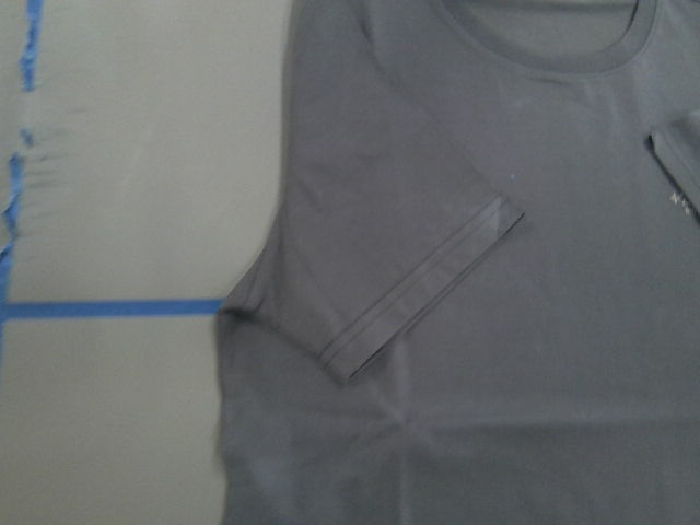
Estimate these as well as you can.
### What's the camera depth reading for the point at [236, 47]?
358mm

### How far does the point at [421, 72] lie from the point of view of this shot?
374mm

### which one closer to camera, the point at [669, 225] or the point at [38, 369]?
the point at [38, 369]

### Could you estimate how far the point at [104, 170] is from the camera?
322mm

